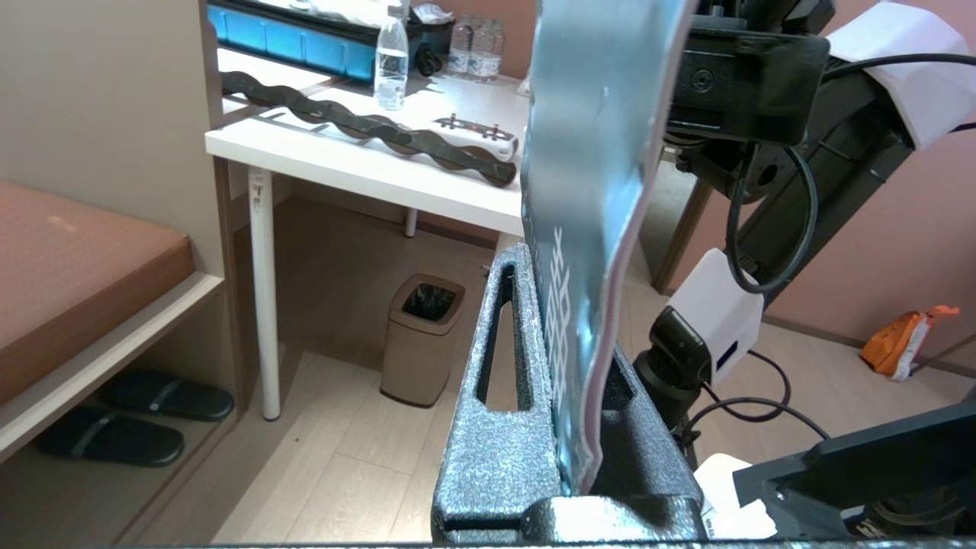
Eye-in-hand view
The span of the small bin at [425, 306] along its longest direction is 0.35 m.
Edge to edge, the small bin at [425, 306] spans 0.17 m.
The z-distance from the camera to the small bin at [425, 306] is 1.32 m.
